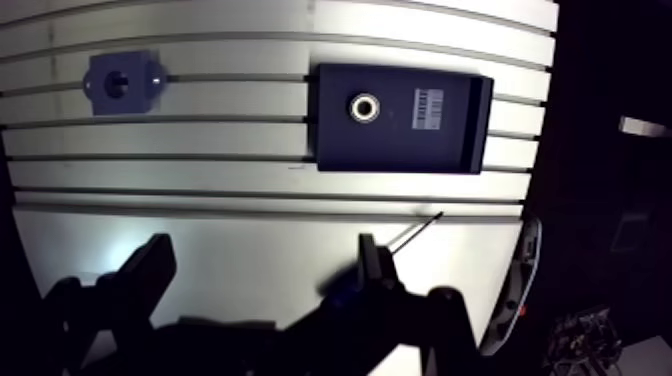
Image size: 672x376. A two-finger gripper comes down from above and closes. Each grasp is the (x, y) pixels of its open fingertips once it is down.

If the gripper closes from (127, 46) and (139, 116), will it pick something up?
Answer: Yes

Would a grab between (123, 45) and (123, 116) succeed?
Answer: Yes

